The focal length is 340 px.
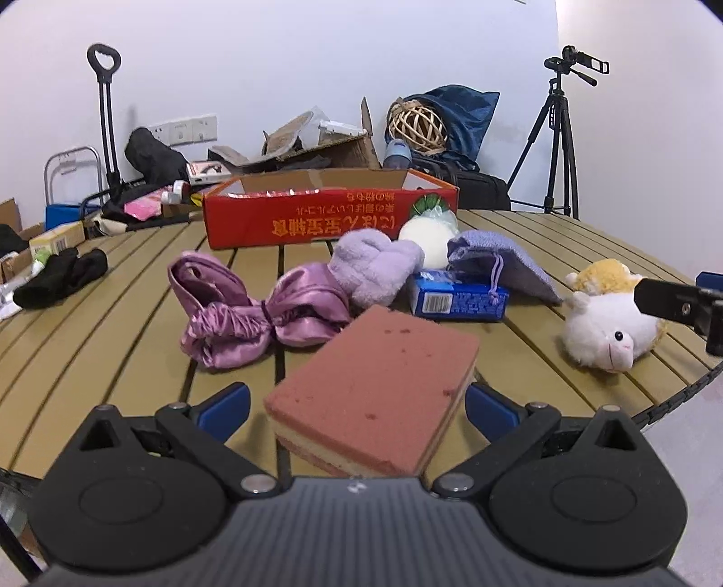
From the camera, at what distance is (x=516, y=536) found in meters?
0.04

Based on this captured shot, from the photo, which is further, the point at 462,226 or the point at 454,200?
the point at 462,226

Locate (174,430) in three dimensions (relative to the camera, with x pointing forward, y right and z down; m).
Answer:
(0.077, -0.050, 0.035)

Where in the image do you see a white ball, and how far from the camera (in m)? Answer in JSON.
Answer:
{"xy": [429, 237], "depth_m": 0.313}

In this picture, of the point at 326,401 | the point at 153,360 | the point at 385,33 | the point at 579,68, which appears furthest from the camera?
the point at 579,68

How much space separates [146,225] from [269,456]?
25.71 inches

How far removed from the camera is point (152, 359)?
20.7cm

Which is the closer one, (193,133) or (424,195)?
(424,195)

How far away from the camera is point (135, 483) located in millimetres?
50

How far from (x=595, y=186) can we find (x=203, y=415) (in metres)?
2.24

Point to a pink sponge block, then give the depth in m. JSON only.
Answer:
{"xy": [375, 389], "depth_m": 0.141}

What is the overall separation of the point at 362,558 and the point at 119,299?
355mm

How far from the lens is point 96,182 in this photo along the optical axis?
0.89m

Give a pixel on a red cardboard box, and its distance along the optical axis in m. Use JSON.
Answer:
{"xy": [330, 217], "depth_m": 0.408}

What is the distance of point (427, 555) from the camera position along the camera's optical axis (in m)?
0.04

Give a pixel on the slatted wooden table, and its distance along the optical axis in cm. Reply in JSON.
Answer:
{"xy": [113, 343], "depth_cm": 21.9}

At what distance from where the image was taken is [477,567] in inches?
1.43

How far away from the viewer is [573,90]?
4.948 ft

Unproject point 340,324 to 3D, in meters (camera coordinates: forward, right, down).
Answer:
(0.214, -0.011, 0.014)

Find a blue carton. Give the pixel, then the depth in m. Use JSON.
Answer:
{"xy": [459, 300], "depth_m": 0.247}

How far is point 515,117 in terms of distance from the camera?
1.13 meters

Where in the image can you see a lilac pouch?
(502,267)
